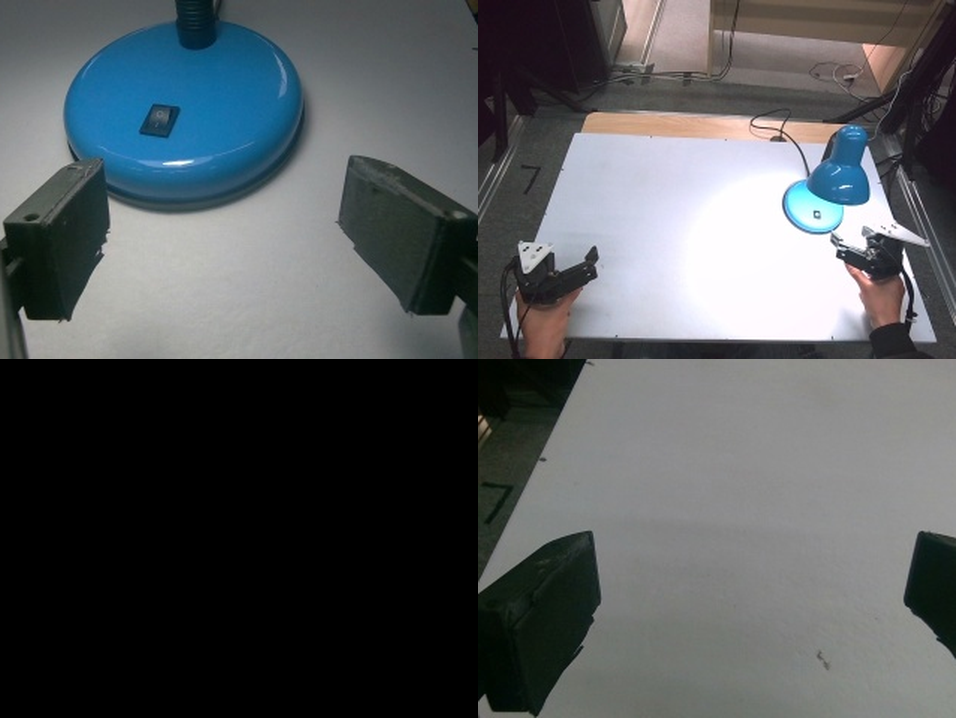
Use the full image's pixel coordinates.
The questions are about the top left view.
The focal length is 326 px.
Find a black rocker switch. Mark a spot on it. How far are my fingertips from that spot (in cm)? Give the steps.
Where the fingertips would meet: at (226, 198), depth ≈ 11.2 cm
Black rocker switch: at (158, 118), depth ≈ 16.6 cm
Forward = object depth - fingertip depth = 16.6 - 11.2 = 5.4 cm
Right of the fingertips ≈ -3.0 cm
Down from the fingertips ≈ -3.7 cm
Distance = sqrt(forward^2 + right^2 + down^2) = sqrt(5.4^2 + (-3.0)^2 + (-3.7)^2) = 7.2 cm
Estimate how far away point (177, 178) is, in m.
0.155
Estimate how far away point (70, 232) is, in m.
0.075
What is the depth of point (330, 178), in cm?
17.1
